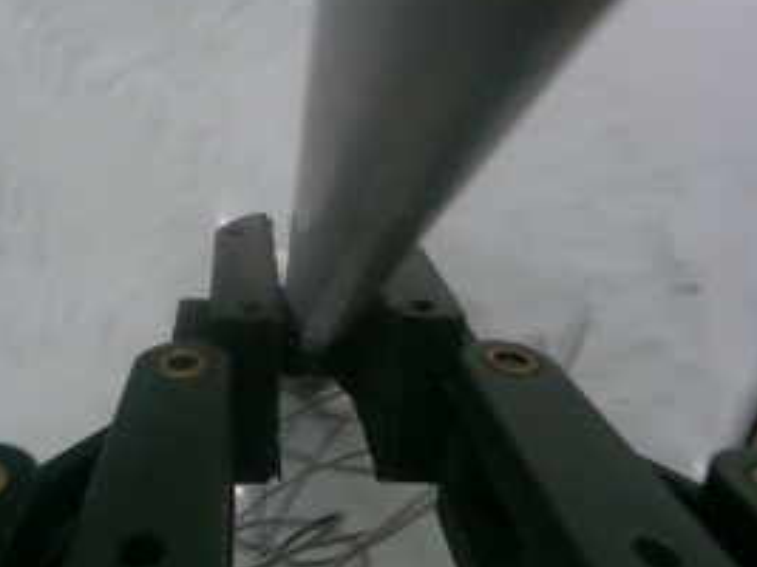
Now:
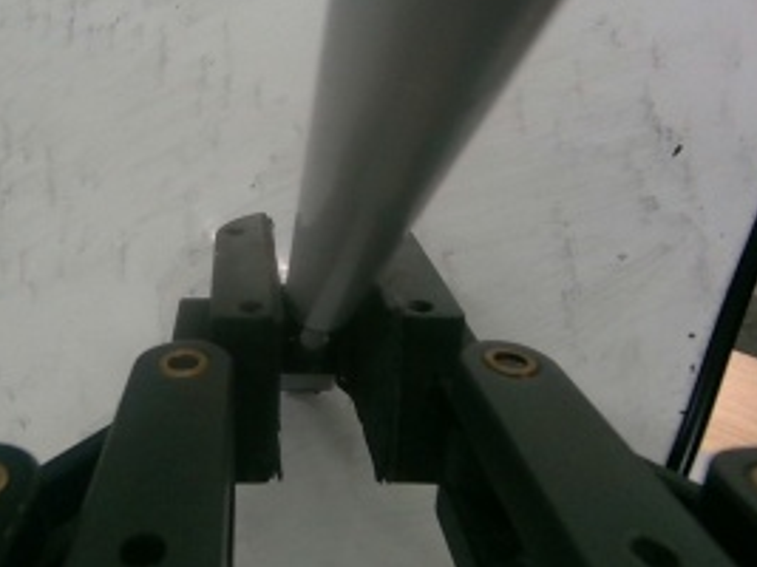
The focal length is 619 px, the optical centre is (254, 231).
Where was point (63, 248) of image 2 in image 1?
[52, 314]
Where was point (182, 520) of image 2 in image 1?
on the gripper
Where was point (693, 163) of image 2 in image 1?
[711, 295]
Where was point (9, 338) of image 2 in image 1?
out of view
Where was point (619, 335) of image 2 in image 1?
hidden
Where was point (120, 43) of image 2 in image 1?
[119, 99]
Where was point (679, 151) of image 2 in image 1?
[696, 280]
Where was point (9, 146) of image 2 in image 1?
[3, 198]
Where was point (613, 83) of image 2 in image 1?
[630, 196]
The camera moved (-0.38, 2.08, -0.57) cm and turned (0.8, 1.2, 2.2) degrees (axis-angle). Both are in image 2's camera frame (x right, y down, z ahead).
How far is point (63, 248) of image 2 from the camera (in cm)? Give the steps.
Same point in image 1: (52, 314)
Lens distortion: small
Without the rotation = (52, 314) rotated by (-0.8, -1.2, -2.2) degrees = (41, 331)
Shift in y = 331 - 248 = 83 px
Pixels from centre = 331 - 231 = 100 px
Depth = (focal length · move down - pixels from centre · move ahead) / shift = (619 · 2.08 - 100 · (-0.57)) / 83 = (1287.52 - (-57)) / 83 = 1344.52 / 83 = 16.2 cm
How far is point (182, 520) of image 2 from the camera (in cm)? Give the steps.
Same point in image 1: it moves with the camera, so can't triangulate
Depth ≈ 4.9 cm
